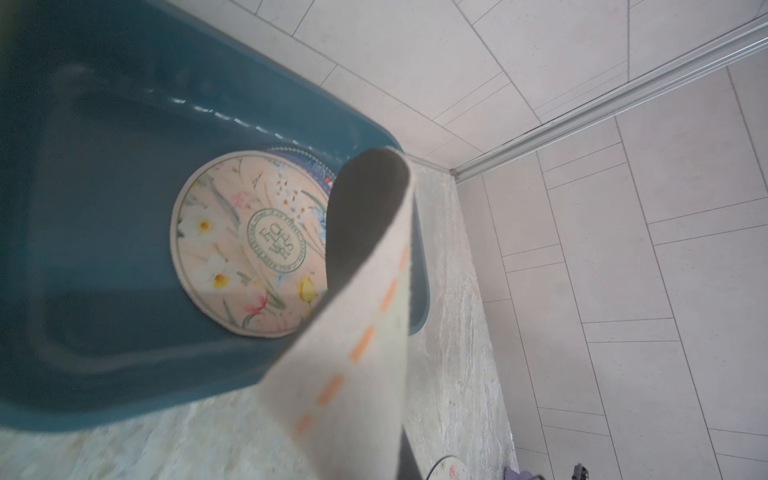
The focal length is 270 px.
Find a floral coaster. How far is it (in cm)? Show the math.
Location: (243, 245)
Edge pixels: (242, 334), (253, 151)
Size in pixels = sqrt((253 - 242)**2 + (334 - 151)**2) = 183 px
Real size ~ 16.5 cm
Distance from the camera = focal length * real size / size in pixels = 270 * 16.5 / 183 = 24.3 cm
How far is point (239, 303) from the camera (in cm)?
23.2
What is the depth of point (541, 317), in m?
0.606
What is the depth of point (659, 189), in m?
0.479
